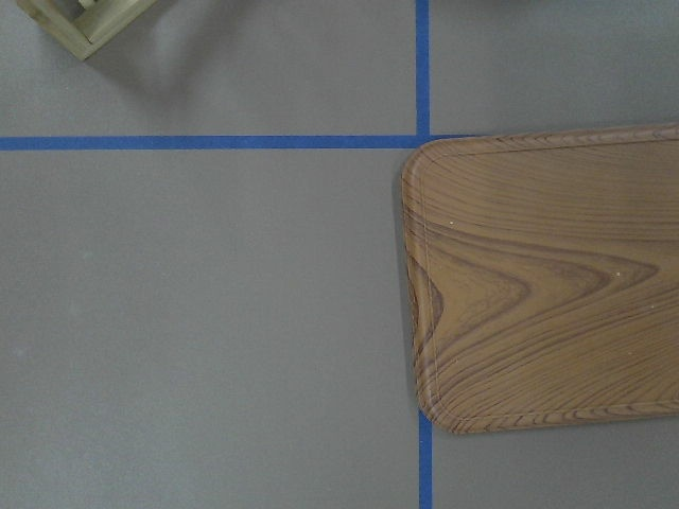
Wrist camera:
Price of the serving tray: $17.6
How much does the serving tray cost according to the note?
The serving tray costs $17.6.
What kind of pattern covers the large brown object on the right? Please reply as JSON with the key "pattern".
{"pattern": "wood grain"}
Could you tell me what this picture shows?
A brown tray-like object with rounded corners lies on a grey surface marked with blue lines, and part of a pale wooden-looking object shows at the top left.
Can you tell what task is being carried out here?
No clear task is visible.
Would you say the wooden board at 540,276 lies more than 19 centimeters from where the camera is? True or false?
True.
